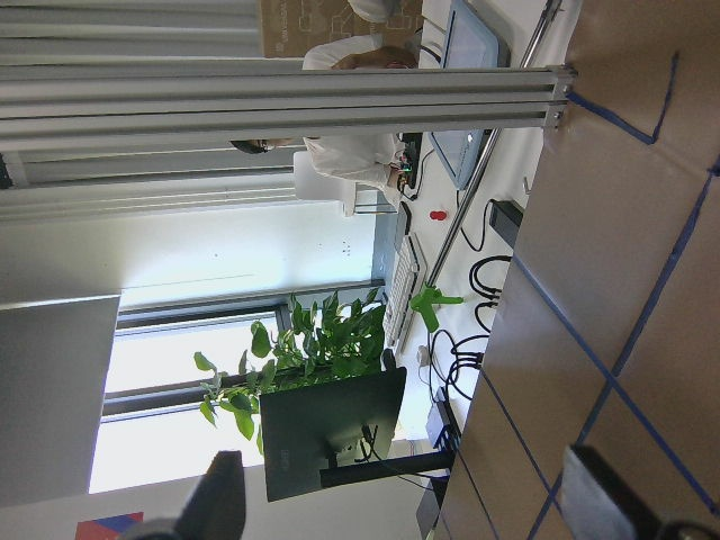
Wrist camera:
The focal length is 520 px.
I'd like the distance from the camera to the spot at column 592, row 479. Approximately 127 millimeters.
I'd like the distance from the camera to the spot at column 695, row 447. Approximately 475 millimeters.
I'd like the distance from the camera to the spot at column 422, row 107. Approximately 549 millimeters.
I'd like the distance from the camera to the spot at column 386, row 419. Approximately 1206 millimeters.
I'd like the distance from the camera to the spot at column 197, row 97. Approximately 496 millimeters.
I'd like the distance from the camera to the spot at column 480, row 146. Approximately 919 millimeters.
